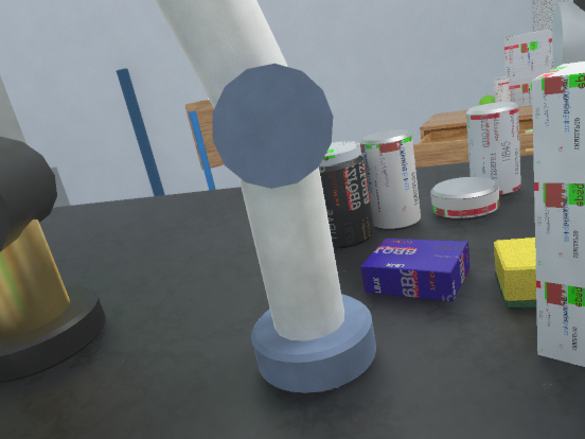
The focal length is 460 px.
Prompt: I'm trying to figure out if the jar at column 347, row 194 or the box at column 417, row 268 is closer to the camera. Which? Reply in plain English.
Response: The closer one is the box.

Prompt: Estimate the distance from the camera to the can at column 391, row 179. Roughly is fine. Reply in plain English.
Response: Around 59 centimeters.

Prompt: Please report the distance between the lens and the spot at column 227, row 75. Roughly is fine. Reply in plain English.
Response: Approximately 29 centimeters.

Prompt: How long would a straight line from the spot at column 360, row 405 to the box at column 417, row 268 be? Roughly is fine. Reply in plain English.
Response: 16 centimeters

